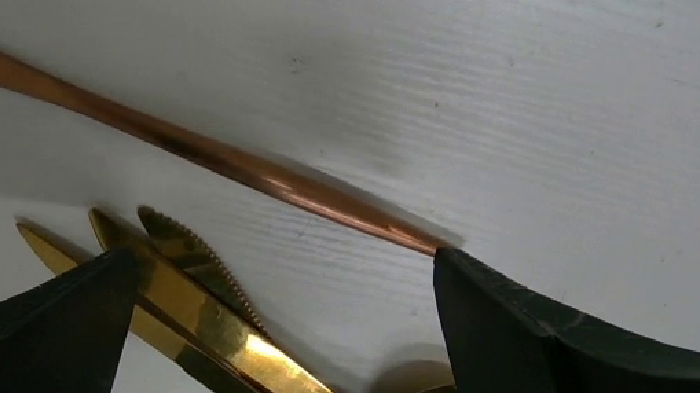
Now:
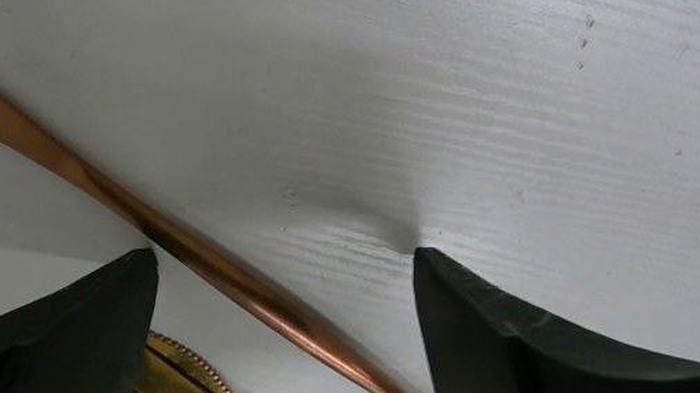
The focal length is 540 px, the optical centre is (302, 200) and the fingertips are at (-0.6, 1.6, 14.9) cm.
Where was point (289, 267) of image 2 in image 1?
[293, 141]
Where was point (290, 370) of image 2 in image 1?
[291, 257]
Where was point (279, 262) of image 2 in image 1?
[286, 140]
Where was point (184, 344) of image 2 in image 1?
[191, 228]
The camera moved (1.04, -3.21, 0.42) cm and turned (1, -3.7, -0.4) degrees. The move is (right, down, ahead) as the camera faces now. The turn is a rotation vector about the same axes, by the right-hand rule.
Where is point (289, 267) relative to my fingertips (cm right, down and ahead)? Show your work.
In image 1: (293, 141)
Lens distortion: small
Corrected for the turn = (293, 141) rotated by (-1, 3.7, 0.4) degrees = (328, 151)
Shift in y = 151 - 267 = -116 px
Pixels from centre = 151 - 200 = -49 px
Depth = (focal length × move down - pixels from centre × move ahead) / shift = (540 × (-3.21) - (-49) × 0.42) / (-116) = (-1733.4 - (-20.58)) / (-116) = -1712.82 / (-116) = 14.8 cm
Right of the camera = (x - centre x) × depth / focal length = (289 - 302) × 14.8 / 540 = -0.4 cm
Down from the camera = (y - centre y) × depth / focal length = (267 - 200) × 14.8 / 540 = 1.8 cm
Offset = (right, down, depth) - fingertips = (-0.4, 1.8, 14.8) - (-0.6, 1.6, 14.9) = (0.2, 0.2, -0.1) cm
Would the fingertips close on that exact spot? yes
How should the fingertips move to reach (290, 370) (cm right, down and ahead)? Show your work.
In image 1: (291, 257)
Lens distortion: small
Corrected for the turn = (291, 257) rotated by (-1, 3.7, 0.4) degrees = (325, 267)
Shift in y = 267 - 370 = -103 px
Pixels from centre = 267 - 200 = 67 px
Depth = (focal length × move down - pixels from centre × move ahead) / shift = (540 × (-3.21) - 67 × 0.42) / (-103) = (-1733.4 - 28.14) / (-103) = -1761.54 / (-103) = 17.1 cm
Right of the camera = (x - centre x) × depth / focal length = (290 - 302) × 17.1 / 540 = -0.4 cm
Down from the camera = (y - centre y) × depth / focal length = (370 - 200) × 17.1 / 540 = 5.4 cm
Offset = (right, down, depth) - fingertips = (-0.4, 5.4, 17.1) - (-0.6, 1.6, 14.9) = (0.2, 3.8, 2.2) cm
Would the fingertips close on that exact spot? no
